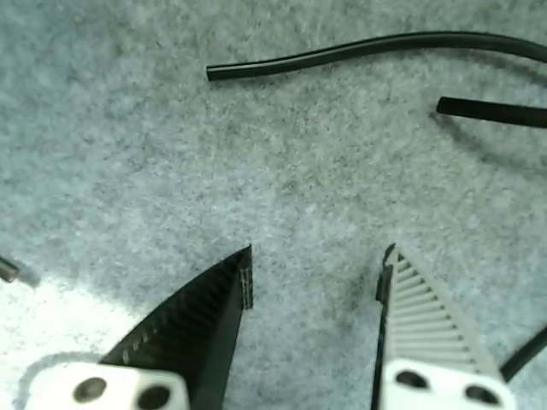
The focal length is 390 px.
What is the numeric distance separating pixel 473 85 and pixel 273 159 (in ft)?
0.227

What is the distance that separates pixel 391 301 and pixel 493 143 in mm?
71

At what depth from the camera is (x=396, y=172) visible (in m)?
0.130

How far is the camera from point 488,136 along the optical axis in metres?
0.130

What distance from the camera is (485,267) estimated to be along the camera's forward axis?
0.464 ft

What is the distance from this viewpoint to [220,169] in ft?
0.403

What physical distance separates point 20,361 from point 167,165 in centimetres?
8.4

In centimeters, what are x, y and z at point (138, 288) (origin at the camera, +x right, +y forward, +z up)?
(-4.5, 12.9, -2.8)

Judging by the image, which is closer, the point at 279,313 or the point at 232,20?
the point at 232,20

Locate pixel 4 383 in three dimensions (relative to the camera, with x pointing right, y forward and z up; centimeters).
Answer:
(-9.2, 13.1, -6.1)

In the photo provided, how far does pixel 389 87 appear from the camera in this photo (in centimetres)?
12.3

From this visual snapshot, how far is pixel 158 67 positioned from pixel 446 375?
107 mm

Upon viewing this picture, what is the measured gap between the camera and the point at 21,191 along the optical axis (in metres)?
0.118

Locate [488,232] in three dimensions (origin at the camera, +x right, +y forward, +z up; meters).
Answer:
(0.077, 0.138, -0.010)

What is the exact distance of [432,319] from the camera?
9.1cm

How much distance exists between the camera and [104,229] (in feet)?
0.404

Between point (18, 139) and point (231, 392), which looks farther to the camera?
point (231, 392)

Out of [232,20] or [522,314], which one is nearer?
[232,20]

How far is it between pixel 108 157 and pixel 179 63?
3.6 cm

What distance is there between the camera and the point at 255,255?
131 millimetres

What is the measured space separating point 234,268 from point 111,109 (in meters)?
0.060
